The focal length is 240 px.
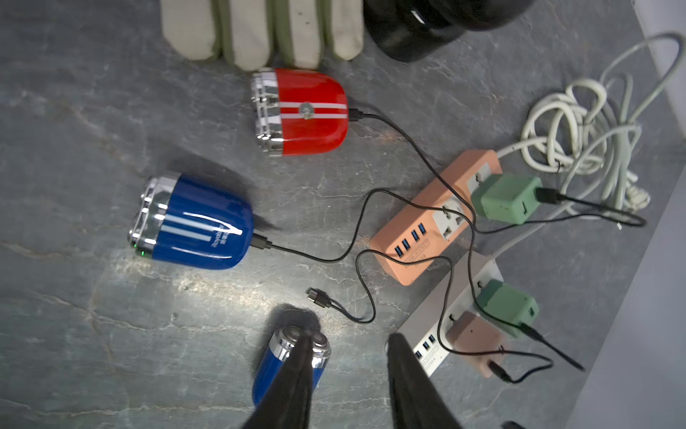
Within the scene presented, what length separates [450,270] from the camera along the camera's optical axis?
29.9cm

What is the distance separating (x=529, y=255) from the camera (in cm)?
35.8

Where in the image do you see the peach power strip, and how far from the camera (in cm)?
(419, 212), 23.5 cm

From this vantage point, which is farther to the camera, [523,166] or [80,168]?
[523,166]

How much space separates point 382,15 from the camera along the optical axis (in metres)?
0.191

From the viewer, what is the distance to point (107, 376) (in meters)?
0.181

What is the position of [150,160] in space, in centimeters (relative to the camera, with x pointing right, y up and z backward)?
(-13.7, 3.3, -16.8)

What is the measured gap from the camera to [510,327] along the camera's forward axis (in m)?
0.244

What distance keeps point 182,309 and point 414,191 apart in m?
0.233

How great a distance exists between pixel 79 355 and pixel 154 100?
0.178m

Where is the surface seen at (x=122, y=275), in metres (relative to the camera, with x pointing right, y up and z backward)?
(-0.161, -0.043, -0.174)

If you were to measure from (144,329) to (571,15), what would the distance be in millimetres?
556

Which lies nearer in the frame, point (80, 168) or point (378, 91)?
point (80, 168)

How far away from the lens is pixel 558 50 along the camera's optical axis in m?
0.305

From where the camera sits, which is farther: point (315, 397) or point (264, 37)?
point (315, 397)

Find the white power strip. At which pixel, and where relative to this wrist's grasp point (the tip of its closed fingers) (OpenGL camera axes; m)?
[427, 319], offset (0.092, -0.063, -0.175)

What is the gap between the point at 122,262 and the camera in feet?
0.565

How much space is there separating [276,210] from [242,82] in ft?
0.312

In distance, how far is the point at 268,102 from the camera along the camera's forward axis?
0.160 m
